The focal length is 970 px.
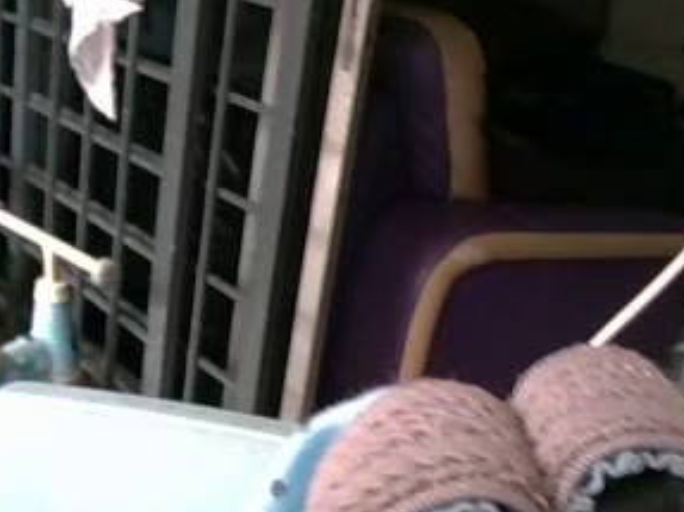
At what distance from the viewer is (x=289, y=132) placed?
1.353 m

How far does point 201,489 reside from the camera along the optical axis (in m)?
0.559

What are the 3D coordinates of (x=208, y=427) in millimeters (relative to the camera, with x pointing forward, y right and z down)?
(574, -78, 102)

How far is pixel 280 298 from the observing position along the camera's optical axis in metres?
1.439

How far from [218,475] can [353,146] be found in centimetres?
91.3

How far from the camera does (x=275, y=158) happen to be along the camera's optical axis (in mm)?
1372

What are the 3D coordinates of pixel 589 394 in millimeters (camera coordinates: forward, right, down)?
(83, 22, 12)

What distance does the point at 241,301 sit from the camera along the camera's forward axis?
4.700ft

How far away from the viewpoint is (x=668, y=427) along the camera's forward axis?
0.076 meters

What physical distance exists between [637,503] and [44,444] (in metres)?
0.565

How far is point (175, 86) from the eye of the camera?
1436 mm

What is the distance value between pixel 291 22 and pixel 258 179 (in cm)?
21.5

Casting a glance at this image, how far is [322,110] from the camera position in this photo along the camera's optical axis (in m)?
1.405

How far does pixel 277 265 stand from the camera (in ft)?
4.605

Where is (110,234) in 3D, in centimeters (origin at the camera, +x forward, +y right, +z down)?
(163.7, -37.2, -3.1)

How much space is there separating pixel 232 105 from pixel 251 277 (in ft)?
0.808
